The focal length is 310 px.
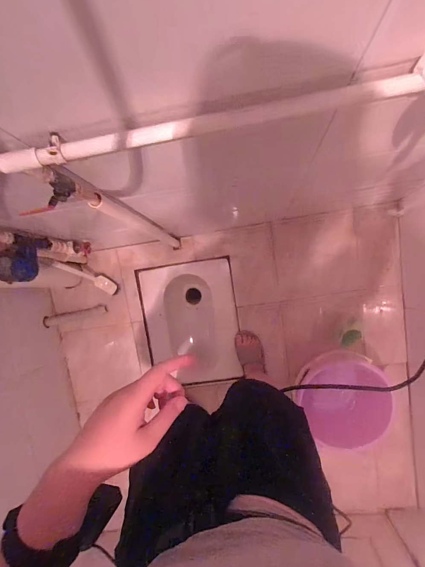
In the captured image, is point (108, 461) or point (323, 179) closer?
point (108, 461)

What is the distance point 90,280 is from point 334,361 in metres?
1.056

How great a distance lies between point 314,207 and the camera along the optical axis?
1261 millimetres

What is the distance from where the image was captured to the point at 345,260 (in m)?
1.305

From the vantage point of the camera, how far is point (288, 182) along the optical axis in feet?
4.131

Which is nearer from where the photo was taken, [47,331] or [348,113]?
[348,113]

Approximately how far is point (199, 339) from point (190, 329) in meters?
0.069

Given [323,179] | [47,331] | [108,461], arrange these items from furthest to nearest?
1. [47,331]
2. [323,179]
3. [108,461]

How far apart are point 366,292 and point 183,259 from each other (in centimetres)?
80.7

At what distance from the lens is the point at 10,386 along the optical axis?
1277 mm

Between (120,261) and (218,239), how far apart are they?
17.28 inches

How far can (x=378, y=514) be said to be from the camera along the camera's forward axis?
1.127 meters

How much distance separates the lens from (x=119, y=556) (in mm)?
403

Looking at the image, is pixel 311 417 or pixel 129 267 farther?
pixel 129 267

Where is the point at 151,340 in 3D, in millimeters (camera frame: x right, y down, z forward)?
(-284, 274, 1440)

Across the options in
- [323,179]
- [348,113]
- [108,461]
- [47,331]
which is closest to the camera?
[108,461]

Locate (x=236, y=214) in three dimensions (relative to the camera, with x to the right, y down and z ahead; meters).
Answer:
(0.102, -0.276, 1.333)

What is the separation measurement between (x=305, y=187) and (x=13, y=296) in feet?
3.807

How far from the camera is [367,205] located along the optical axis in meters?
1.240

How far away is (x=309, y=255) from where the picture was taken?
1.308 meters

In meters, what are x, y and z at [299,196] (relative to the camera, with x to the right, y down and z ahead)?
(0.345, -0.336, 1.269)

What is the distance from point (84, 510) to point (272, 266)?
1.176m

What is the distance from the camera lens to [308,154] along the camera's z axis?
1.203 meters
